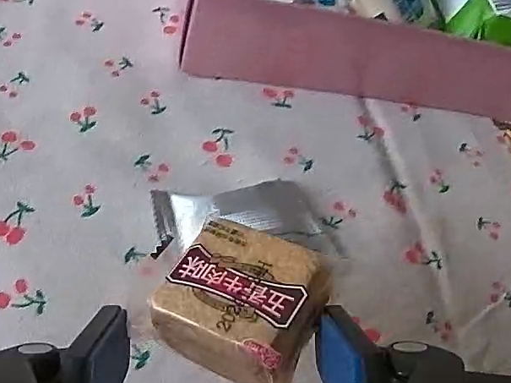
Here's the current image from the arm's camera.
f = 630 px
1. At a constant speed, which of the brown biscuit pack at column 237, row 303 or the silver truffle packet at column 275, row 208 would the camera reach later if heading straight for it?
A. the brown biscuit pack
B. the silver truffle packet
B
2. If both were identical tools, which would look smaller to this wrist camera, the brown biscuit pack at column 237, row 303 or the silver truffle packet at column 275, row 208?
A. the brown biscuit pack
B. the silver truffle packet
B
